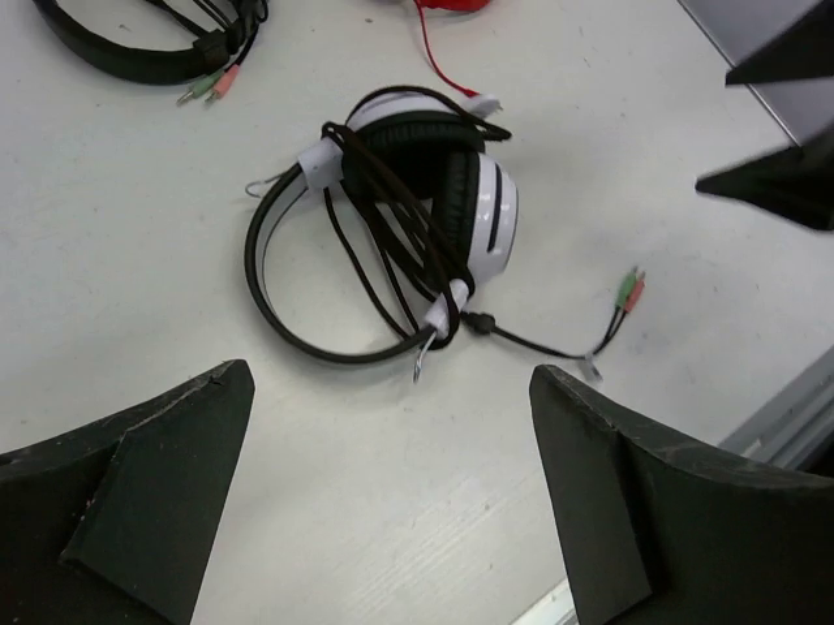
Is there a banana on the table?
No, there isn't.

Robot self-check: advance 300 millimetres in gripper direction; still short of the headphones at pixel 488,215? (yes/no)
No

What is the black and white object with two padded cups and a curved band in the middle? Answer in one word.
Headphones

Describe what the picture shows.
A black and white headset wrapped in its dark cable lies on a pale surface between dark gripper fingers, with parts of a black headset and a red item at the top edge.

